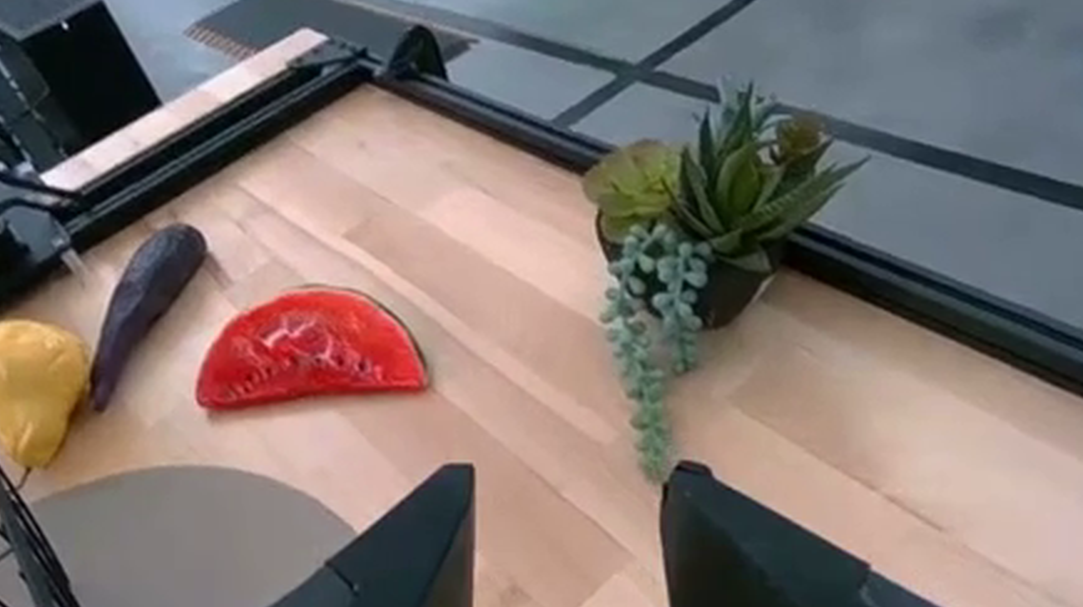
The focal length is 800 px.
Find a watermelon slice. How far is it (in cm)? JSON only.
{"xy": [319, 344], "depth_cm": 48.8}
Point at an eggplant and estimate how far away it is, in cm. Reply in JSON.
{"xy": [170, 257], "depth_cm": 60.6}
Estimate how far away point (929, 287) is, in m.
0.427
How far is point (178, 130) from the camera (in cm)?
76.1
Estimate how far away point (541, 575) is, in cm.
37.8
